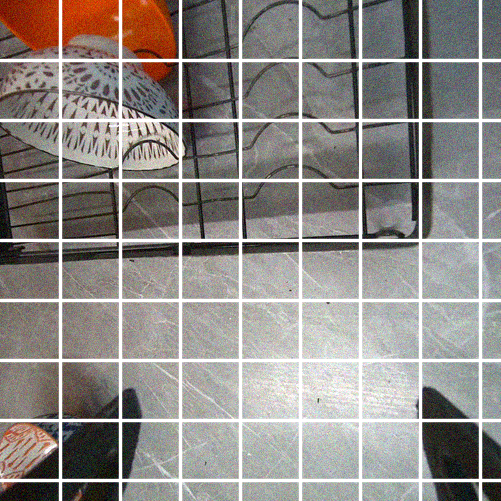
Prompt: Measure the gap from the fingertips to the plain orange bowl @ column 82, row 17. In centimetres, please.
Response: 27.9cm.

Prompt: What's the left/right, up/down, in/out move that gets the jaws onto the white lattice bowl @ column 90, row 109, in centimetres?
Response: Left 14.9cm; up 7.6cm; forward 19.1cm.

